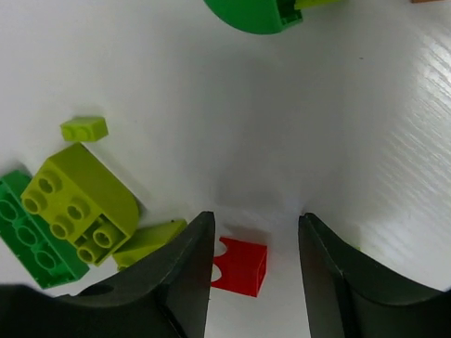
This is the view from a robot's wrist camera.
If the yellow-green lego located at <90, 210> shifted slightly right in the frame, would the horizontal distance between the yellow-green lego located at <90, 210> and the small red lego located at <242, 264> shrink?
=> yes
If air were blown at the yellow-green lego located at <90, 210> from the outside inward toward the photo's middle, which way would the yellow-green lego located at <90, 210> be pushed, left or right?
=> right
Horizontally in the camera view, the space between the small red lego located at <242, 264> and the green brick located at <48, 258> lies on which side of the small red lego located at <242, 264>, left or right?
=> left
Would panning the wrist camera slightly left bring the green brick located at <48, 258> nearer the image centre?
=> yes
